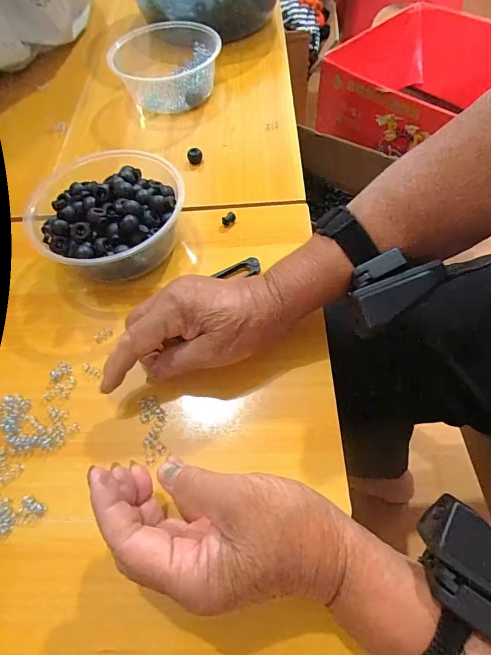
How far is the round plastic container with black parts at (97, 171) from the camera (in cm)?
37.0
